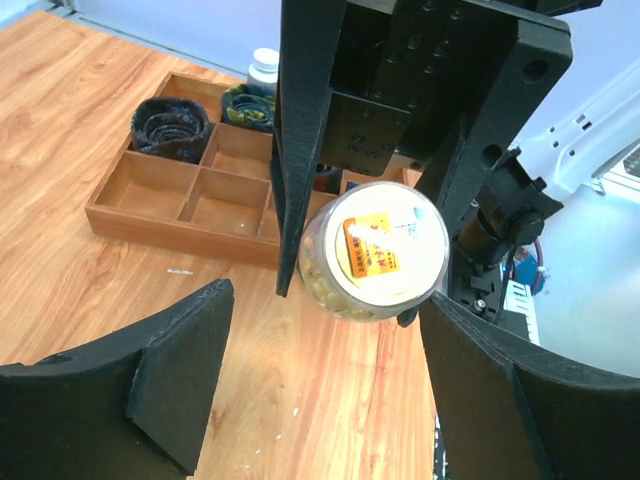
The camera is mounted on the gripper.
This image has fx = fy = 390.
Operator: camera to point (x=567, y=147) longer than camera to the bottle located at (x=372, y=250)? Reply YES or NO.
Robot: YES
